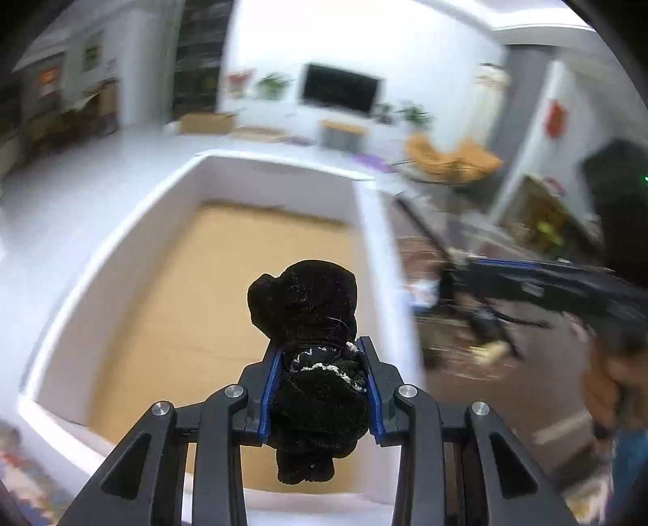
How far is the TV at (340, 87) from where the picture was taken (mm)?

2230 mm

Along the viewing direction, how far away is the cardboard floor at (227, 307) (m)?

0.289 m

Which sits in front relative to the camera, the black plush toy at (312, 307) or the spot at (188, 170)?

The black plush toy at (312, 307)

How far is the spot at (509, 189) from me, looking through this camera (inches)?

76.7 in

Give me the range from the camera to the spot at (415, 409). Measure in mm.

66 mm

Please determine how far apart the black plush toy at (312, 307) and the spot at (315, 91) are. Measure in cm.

310.8 cm

